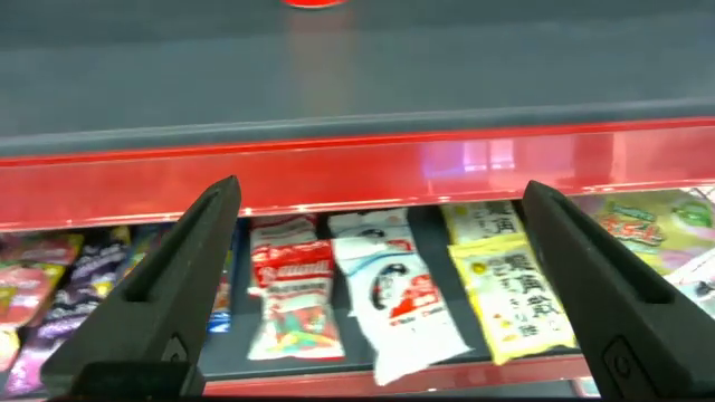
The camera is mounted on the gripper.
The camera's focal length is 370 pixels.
The surface at x=163, y=313 is how far from the camera? (Unit: mm)
Around 76 mm
camera-to-surface at x=334, y=19 minus camera-to-surface at x=506, y=141? (Unit: mm)
Around 96 mm
the surface at x=337, y=95 further from lens than the surface at x=668, y=45
(yes/no)
No
Give me the depth of the surface at x=400, y=321. (Unit: mm)
Around 479 mm
Along the viewing direction, how far away is the surface at x=329, y=375? (Unit: mm)
Around 467 mm
